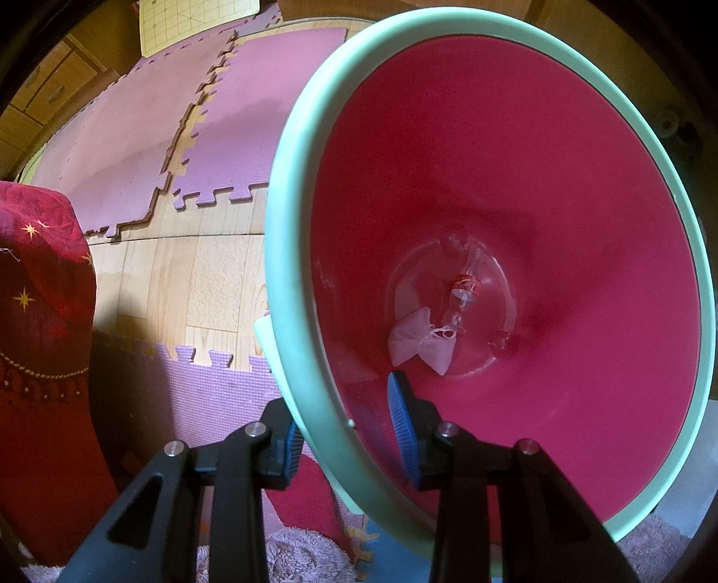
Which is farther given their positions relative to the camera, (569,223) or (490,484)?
(569,223)

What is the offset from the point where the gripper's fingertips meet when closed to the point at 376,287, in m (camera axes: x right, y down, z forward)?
(0.028, -0.053, 0.140)

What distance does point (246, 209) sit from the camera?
333 millimetres

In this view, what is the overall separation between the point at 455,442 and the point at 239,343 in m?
0.302

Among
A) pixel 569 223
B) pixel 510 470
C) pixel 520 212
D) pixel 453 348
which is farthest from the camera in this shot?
pixel 453 348

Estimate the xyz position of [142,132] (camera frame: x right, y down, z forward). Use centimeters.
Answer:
(-43.2, -36.7, 36.5)

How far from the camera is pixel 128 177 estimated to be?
0.356 metres

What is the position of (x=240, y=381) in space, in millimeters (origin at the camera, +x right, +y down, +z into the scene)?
(-134, 93, 317)

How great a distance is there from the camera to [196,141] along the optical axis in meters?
0.351

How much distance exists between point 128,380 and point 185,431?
13.8 cm

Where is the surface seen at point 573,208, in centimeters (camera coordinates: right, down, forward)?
(19.0, -8.3, 16.3)

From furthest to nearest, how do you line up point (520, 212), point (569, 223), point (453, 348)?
point (453, 348)
point (520, 212)
point (569, 223)

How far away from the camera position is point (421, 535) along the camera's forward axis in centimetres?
6.1

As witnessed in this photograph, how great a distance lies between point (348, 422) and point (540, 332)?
27.1 centimetres

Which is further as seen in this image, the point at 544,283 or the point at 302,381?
the point at 544,283

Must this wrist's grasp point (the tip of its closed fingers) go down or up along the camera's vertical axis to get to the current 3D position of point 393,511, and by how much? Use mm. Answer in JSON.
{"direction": "down", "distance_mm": 24}

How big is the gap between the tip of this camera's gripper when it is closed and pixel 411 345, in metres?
0.162

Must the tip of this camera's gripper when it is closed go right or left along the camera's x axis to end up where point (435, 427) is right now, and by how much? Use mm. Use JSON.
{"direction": "right", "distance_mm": 29}

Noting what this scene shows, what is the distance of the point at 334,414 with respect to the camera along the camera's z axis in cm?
6.6

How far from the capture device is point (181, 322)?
1.088 ft

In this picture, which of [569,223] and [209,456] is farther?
[569,223]

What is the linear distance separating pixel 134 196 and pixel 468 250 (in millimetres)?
534

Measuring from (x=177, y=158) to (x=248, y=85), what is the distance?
7.26 inches

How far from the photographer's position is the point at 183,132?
0.358m

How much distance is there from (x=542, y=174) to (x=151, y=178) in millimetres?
546

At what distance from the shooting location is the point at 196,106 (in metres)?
0.361

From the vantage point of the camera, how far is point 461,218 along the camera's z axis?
268mm
